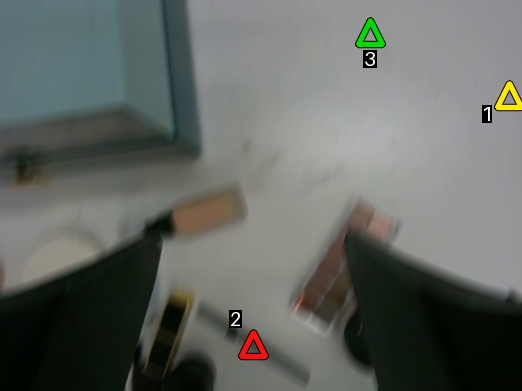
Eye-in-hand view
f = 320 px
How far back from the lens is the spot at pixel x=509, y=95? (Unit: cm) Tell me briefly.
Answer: That's 31.9 cm.
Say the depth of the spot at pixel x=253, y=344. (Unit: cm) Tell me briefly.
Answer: It's 32.7 cm away.
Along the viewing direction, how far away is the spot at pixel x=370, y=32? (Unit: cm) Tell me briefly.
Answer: The camera is 33.2 cm from the spot at pixel x=370, y=32.
